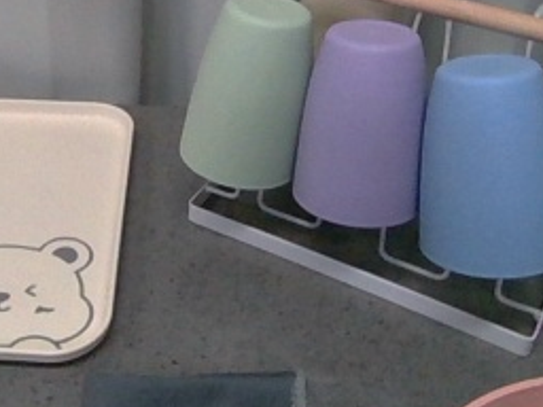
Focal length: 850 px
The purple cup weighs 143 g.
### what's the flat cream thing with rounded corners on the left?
It's a tray with a cartoon bear drawn on it.

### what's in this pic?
Three upside-down cups in green, purple and blue sit on a white wire rack on a dark grey surface, with a cream bear-print tray to the left, some dark cloth-like material at the bottom and part of a pink item in the corner.

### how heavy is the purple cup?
143 g

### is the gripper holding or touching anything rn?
No gripper is visible in the photo, so I can't see it holding or touching anything.

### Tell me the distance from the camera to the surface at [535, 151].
18 inches.

